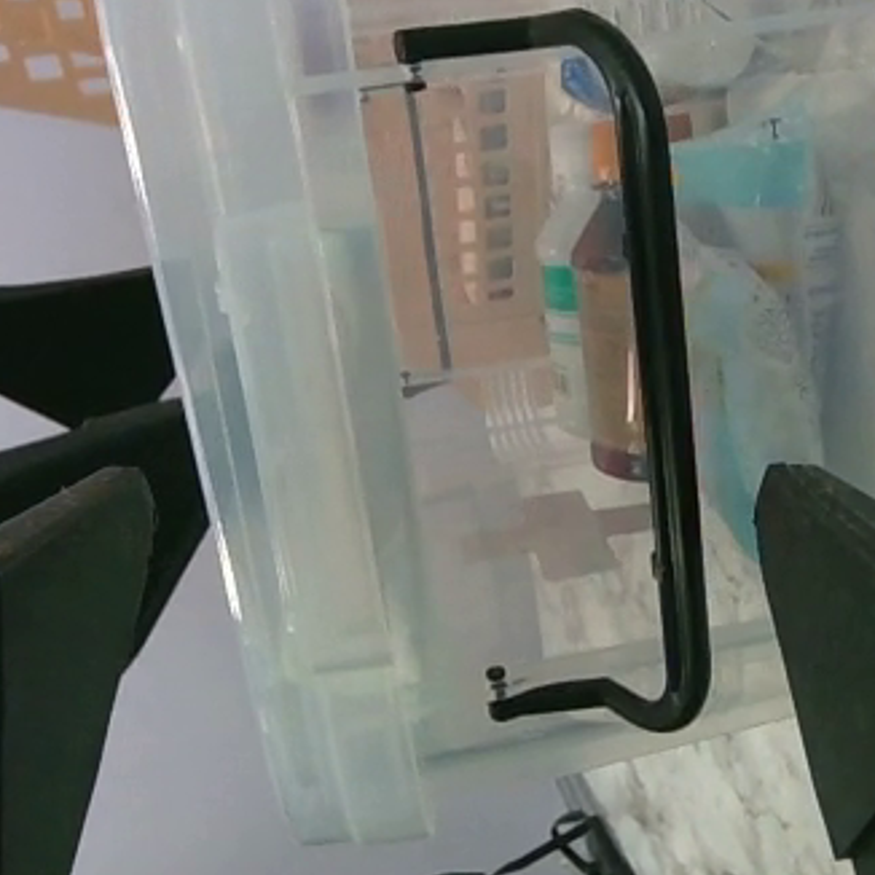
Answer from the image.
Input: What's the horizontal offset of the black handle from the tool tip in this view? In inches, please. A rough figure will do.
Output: 1 inch right
